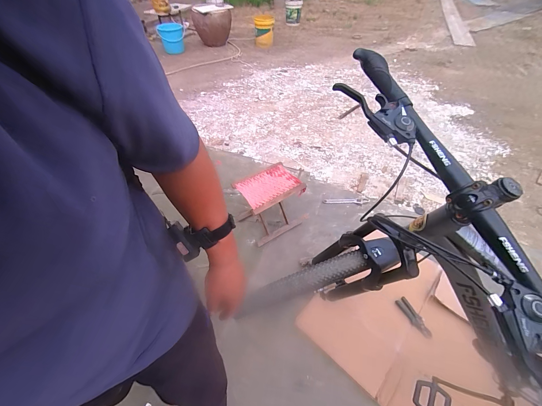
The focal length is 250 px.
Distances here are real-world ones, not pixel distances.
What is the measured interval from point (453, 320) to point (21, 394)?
1303 millimetres

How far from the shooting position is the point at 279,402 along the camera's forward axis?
0.910m

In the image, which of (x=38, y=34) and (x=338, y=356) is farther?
(x=338, y=356)

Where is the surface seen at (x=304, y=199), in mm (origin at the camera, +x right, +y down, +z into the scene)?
(212, -22, 1600)

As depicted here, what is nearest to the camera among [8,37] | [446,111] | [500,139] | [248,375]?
[8,37]

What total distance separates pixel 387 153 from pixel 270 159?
34.48 inches

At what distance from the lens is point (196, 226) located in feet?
1.339

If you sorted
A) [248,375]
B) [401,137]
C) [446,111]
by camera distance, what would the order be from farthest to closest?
[446,111] > [248,375] > [401,137]

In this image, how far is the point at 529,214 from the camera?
144.0 centimetres

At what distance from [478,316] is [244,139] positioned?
5.954 ft

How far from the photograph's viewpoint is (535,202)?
1501mm

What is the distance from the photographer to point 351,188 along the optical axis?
1637mm

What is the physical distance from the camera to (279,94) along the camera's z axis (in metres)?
2.606

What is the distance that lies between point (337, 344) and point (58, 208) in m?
1.129

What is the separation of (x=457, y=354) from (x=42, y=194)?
1265mm

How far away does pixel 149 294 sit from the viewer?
1.245ft

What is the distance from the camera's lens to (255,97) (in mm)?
2564

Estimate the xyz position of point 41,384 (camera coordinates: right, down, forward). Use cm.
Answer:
(-22.1, 17.4, 24.0)

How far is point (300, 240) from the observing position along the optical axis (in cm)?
133.5

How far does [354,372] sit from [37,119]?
1.172 m

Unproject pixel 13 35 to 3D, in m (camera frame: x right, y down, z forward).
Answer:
(-0.124, -0.081, 0.120)

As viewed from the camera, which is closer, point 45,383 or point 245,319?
point 45,383

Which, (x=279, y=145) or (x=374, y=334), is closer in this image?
(x=374, y=334)
